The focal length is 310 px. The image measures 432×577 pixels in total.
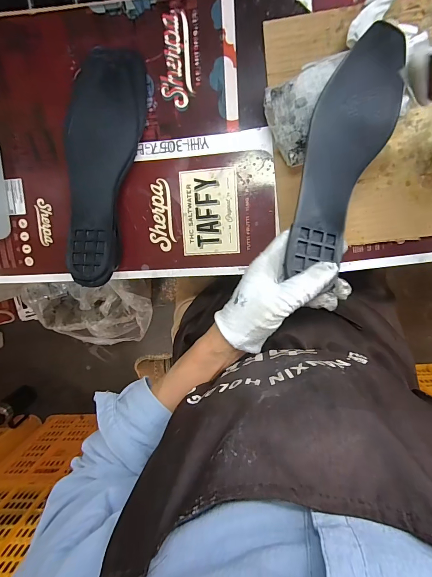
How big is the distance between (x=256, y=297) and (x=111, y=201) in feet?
0.70

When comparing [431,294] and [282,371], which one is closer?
[282,371]

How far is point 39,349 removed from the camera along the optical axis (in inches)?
58.33

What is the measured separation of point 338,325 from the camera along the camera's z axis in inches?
14.55

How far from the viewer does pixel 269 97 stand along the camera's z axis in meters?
0.33

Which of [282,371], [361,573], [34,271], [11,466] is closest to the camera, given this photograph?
[361,573]

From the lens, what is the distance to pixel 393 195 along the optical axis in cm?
36.4

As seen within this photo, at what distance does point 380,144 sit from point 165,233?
25.7cm

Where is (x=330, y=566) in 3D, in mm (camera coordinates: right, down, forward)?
(47, 114, 129)

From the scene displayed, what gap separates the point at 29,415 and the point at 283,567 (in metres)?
1.57

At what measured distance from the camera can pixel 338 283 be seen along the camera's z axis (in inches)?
11.74

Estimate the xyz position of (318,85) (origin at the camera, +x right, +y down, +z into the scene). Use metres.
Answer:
(0.097, -0.193, 0.298)

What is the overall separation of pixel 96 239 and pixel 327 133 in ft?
0.89

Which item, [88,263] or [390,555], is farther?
[88,263]

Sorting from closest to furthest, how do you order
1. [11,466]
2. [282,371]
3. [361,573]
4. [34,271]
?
1. [361,573]
2. [282,371]
3. [34,271]
4. [11,466]

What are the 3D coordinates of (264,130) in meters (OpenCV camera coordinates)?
(0.058, -0.186, 0.369)

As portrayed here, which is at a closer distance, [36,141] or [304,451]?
[304,451]

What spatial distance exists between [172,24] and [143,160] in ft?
0.52

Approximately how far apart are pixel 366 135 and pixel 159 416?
0.34m

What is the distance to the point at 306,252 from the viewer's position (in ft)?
0.97

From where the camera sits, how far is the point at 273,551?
0.15 metres

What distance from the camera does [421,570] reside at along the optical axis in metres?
0.14

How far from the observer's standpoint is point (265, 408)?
0.649 ft
